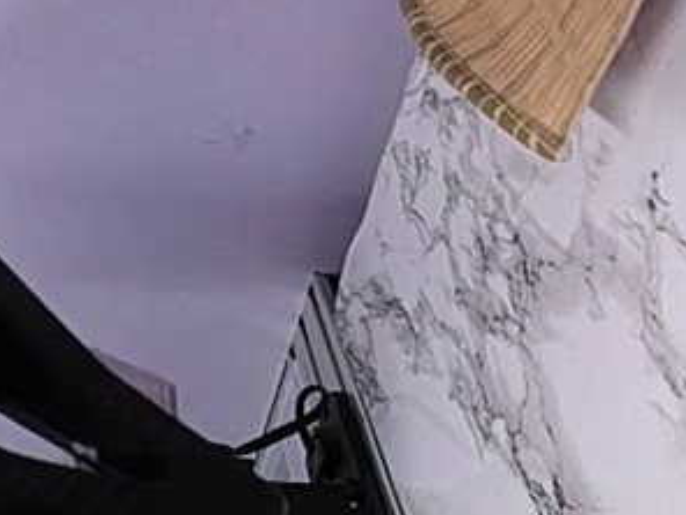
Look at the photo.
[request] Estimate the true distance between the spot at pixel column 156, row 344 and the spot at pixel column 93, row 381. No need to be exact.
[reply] The spot at pixel column 156, row 344 and the spot at pixel column 93, row 381 are 54 centimetres apart.
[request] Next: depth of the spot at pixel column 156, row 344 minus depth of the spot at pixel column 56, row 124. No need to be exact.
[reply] The camera's distance to the spot at pixel column 156, row 344 is greater than its distance to the spot at pixel column 56, row 124 by 12 centimetres.
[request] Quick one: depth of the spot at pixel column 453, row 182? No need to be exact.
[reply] Seen from the camera, the spot at pixel column 453, row 182 lies at a depth of 42 centimetres.
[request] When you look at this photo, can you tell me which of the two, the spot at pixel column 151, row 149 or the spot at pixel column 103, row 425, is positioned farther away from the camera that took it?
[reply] In this photo, of the spot at pixel column 151, row 149 and the spot at pixel column 103, row 425, the more distant one is the spot at pixel column 151, row 149.
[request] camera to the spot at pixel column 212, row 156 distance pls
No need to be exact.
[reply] Looking through the camera, the spot at pixel column 212, row 156 is about 55 centimetres away.
